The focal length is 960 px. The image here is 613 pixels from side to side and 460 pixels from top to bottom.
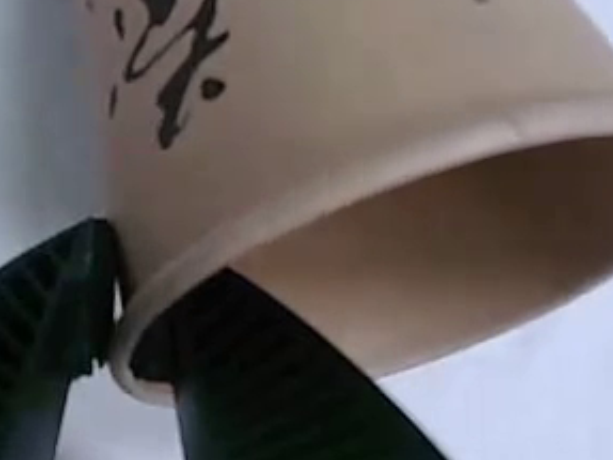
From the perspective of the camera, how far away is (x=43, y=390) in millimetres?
105

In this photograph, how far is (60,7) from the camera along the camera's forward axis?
176 millimetres

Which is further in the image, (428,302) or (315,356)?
(428,302)

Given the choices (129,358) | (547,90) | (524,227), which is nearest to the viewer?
(547,90)

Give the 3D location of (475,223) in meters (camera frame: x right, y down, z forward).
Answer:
(0.028, -0.001, 0.167)

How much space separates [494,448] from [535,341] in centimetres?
2.4

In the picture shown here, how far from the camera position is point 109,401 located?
194 millimetres

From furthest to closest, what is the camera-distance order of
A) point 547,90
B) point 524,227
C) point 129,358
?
point 524,227 → point 129,358 → point 547,90

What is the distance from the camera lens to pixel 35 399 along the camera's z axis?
103mm

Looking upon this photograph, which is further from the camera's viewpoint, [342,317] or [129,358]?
[342,317]

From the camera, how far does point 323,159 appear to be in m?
0.100

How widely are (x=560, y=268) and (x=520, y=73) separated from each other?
0.060 meters

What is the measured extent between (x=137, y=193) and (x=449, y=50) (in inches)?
1.62

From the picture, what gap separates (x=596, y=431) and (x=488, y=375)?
25mm

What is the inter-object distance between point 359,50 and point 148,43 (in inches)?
1.17

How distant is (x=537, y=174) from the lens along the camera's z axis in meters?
0.157

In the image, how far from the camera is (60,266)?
0.120 meters

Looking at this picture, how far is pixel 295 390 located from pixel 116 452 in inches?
4.10

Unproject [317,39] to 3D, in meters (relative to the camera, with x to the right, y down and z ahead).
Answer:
(0.001, -0.021, 0.107)

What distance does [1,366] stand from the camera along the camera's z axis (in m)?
0.103

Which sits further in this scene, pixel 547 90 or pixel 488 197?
pixel 488 197

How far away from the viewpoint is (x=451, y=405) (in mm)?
207

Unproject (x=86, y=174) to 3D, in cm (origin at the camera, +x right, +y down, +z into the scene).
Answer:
(-4.3, -1.1, 18.4)
